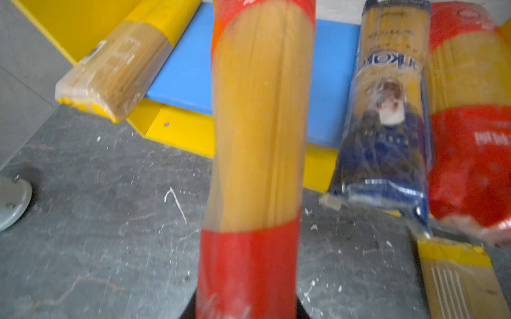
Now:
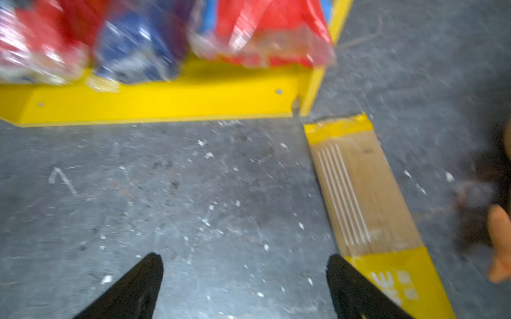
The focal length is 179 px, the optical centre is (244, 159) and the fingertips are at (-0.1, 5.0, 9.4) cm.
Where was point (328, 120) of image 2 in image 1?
[446, 240]
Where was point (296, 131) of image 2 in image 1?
[403, 234]
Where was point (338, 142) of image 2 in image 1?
[457, 270]
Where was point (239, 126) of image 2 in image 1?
[345, 208]
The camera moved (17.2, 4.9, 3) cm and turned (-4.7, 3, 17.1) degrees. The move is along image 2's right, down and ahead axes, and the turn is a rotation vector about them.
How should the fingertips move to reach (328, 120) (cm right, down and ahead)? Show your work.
In image 1: (446, 240)
Lens distortion: small
With the camera's turn undone = (446, 240) rotated by (4.7, -3, -17.1) degrees = (434, 163)
Shift in x = 434 - 328 = 106 px
Pixels from centre = 434 - 244 = 190 px
Depth = (focal length · move right - pixels from centre · move ahead) / shift = (179 · 17.2 - 190 · 3) / 106 = (3078.8 - 570) / 106 = 2508.8 / 106 = 23.7 cm
Right of the camera ≈ 11.2 cm
Down from the camera ≈ -4.9 cm
From the fingertips = (right, down, depth) - fingertips = (11.2, -4.9, 23.7) - (-0.1, 5.0, 9.4) = (11.3, -9.9, 14.3) cm
If I closed now, would that point be between the fingertips? no
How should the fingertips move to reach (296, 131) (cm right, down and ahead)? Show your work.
In image 1: (403, 234)
Lens distortion: small
With the camera's turn undone = (403, 234) rotated by (4.7, -3, -17.1) degrees = (396, 170)
Shift in x = 396 - 296 = 100 px
Pixels from centre = 396 - 244 = 152 px
Depth = (focal length · move right - pixels from centre · move ahead) / shift = (179 · 17.2 - 152 · 3) / 100 = (3078.8 - 456) / 100 = 2622.8 / 100 = 26.2 cm
Right of the camera ≈ 7.7 cm
Down from the camera ≈ -3.8 cm
From the fingertips = (right, down, depth) - fingertips = (7.7, -3.8, 26.2) - (-0.1, 5.0, 9.4) = (7.8, -8.8, 16.8) cm
If I closed now, would that point be between the fingertips? no
